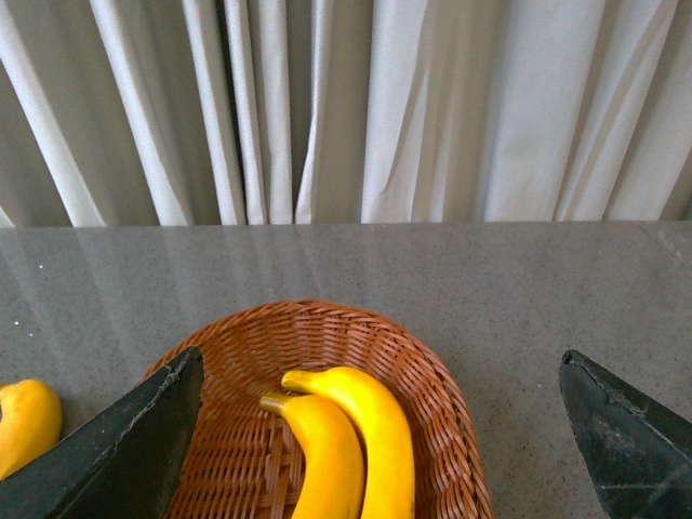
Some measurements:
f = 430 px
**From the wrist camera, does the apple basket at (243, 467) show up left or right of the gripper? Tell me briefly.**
Confirmed: left.

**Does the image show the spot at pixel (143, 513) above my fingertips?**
No.

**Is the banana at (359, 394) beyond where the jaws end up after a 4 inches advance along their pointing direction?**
Yes

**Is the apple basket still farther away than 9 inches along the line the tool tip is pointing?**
No

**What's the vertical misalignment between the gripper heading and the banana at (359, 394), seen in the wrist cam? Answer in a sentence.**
Jog 6.8 inches down.

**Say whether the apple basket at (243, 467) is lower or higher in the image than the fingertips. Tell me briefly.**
In the image, the apple basket at (243, 467) appears lower than the fingertips.

